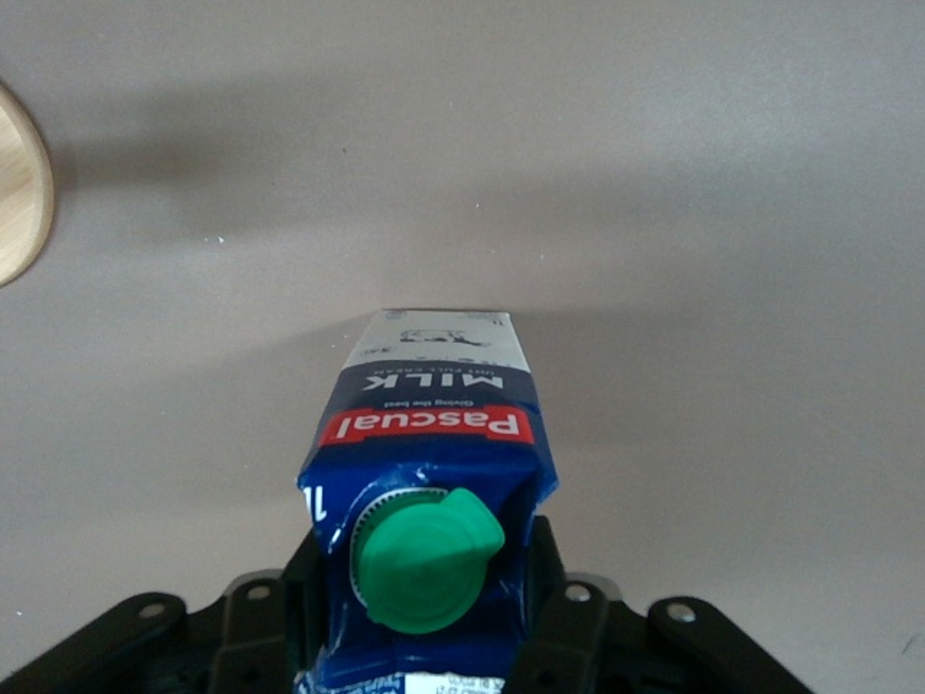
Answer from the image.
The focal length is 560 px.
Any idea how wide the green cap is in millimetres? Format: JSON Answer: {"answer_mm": 30}
